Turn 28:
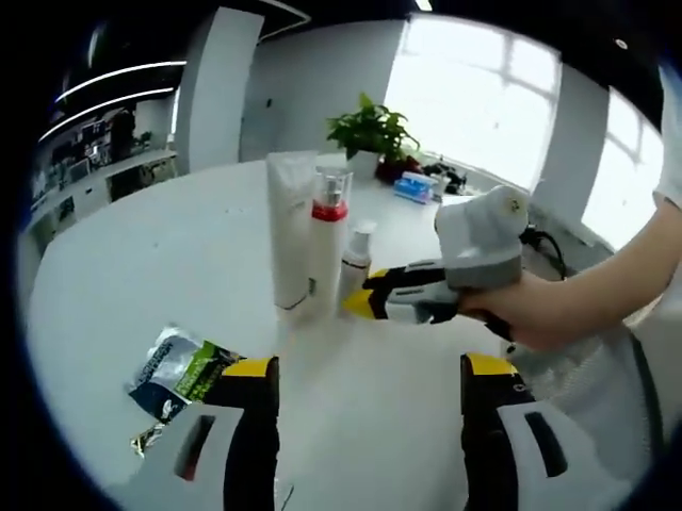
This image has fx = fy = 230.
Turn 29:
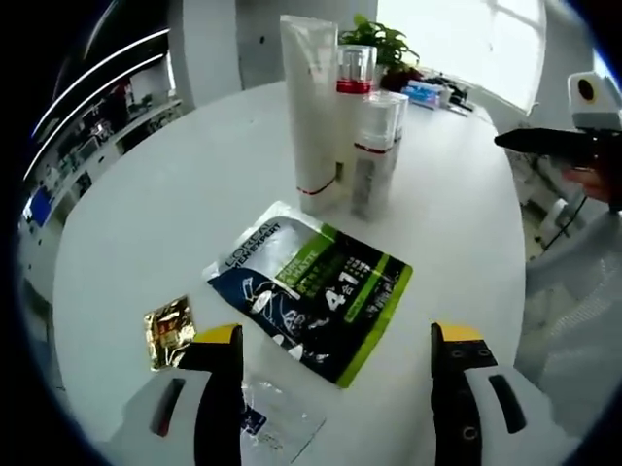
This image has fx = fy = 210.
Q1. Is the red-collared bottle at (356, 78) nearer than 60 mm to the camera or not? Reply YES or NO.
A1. NO

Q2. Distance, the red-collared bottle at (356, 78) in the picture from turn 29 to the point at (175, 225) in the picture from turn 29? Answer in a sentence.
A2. As the crow flies, the red-collared bottle at (356, 78) in the picture from turn 29 to the point at (175, 225) in the picture from turn 29 is 262 mm.

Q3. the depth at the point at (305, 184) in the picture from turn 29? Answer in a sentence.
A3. Judging by eye, the point at (305, 184) in the picture from turn 29 is 182 mm from the camera.

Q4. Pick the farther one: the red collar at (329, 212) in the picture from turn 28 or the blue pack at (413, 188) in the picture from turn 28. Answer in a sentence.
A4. Of the red collar at (329, 212) in the picture from turn 28 and the blue pack at (413, 188) in the picture from turn 28, the more distant from the viewpoint is the blue pack.

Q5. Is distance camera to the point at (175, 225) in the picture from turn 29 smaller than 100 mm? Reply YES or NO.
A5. NO

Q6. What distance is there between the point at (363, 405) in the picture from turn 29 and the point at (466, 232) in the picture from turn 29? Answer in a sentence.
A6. As the crow flies, the point at (363, 405) in the picture from turn 29 to the point at (466, 232) in the picture from turn 29 is 210 mm.

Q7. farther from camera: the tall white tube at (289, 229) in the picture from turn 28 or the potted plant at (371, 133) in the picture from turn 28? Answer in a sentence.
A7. Given the tall white tube at (289, 229) in the picture from turn 28 and the potted plant at (371, 133) in the picture from turn 28, the farther one from the lens is the potted plant.

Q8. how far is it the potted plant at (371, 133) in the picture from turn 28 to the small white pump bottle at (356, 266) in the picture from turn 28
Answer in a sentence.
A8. A string stretched from the potted plant at (371, 133) in the picture from turn 28 to the small white pump bottle at (356, 266) in the picture from turn 28 would measure 752 mm.

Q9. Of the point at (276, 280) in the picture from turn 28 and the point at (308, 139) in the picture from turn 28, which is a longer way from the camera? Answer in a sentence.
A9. As for the point at (276, 280) in the picture from turn 28 and the point at (308, 139) in the picture from turn 28, the farther away is the point at (308, 139) in the picture from turn 28.

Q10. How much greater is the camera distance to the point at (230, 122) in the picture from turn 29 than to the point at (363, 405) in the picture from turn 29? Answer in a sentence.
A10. The depth of the point at (230, 122) in the picture from turn 29 minus the depth of the point at (363, 405) in the picture from turn 29 comes out to 321 mm.

